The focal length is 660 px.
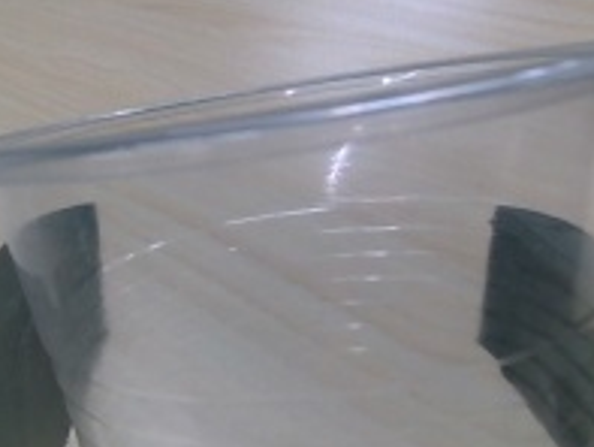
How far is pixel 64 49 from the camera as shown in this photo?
0.318 metres

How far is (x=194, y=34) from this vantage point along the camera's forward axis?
31.9 centimetres

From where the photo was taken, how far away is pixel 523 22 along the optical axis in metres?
0.307

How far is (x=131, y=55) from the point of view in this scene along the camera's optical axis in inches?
12.21

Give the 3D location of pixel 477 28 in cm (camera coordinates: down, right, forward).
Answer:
(-8.9, 8.2, 30.6)

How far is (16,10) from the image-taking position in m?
0.353

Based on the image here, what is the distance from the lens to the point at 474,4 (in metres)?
0.320

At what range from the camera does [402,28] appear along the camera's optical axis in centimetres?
31.0

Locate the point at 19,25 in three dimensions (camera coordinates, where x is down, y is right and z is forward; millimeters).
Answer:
(-107, -150, 340)

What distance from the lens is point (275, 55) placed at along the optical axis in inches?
11.86

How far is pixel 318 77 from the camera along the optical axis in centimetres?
28.8
